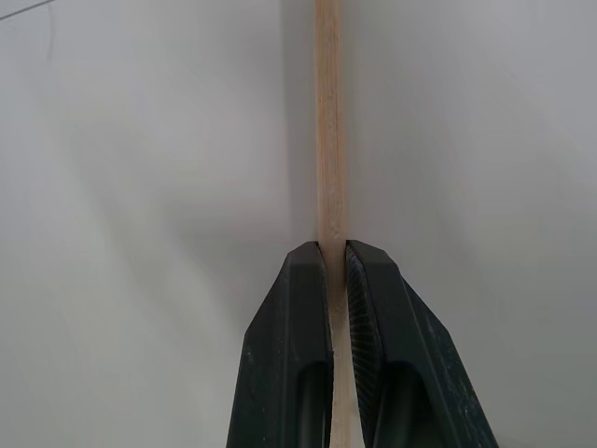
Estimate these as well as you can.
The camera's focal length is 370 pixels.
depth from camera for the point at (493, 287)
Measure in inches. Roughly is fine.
4
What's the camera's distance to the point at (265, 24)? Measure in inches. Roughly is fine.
4
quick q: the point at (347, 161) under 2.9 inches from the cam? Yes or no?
No.
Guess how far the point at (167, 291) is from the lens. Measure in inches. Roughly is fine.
4
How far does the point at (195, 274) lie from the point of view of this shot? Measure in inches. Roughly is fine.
4
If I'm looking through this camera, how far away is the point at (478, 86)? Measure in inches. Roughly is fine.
4
